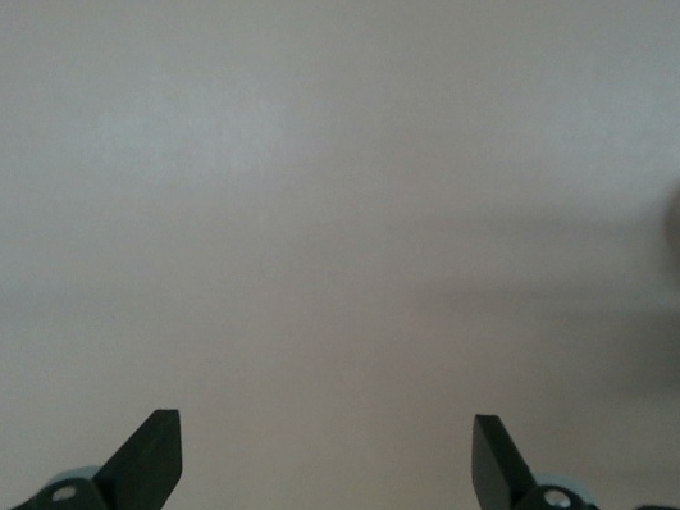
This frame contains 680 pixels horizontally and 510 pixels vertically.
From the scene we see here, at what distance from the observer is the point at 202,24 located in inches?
21.80

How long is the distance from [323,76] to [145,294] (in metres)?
0.331

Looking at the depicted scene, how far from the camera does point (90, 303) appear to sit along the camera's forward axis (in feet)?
2.006

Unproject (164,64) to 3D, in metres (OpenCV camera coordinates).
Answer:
(-0.197, -0.214, 0.563)

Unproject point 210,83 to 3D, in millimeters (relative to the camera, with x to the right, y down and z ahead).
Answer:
(-145, -192, 563)

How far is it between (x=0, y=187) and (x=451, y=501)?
2.183ft

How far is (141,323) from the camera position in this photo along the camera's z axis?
0.610m

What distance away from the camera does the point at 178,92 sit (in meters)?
0.567

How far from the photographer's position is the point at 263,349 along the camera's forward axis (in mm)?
604

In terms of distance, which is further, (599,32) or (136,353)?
(136,353)

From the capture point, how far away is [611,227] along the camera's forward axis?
554mm

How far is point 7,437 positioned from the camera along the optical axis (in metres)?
0.646

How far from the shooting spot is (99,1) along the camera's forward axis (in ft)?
1.830

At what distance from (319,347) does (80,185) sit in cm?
34.1

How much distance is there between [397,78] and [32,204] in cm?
45.2

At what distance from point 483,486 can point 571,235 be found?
19.17 inches

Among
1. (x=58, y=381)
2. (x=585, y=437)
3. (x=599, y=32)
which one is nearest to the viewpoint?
(x=599, y=32)

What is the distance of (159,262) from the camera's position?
0.598m

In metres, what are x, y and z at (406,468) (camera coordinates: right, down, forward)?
(0.083, 0.265, 0.611)

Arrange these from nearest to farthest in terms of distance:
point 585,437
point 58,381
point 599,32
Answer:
1. point 599,32
2. point 585,437
3. point 58,381

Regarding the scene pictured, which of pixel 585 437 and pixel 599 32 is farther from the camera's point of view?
pixel 585 437

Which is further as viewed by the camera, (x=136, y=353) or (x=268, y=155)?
(x=136, y=353)

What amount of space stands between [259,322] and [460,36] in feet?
1.305
